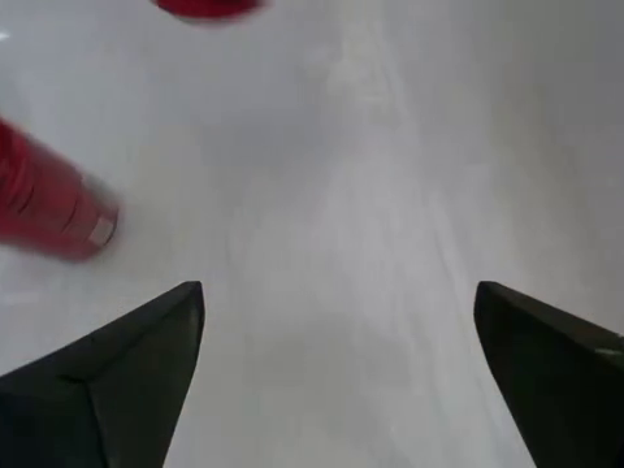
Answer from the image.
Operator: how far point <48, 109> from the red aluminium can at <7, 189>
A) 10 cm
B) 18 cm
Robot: B
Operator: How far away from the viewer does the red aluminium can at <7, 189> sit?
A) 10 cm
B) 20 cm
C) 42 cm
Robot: B
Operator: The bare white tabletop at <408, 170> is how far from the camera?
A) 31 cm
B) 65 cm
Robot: A
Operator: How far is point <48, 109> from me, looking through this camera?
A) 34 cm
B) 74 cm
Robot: A
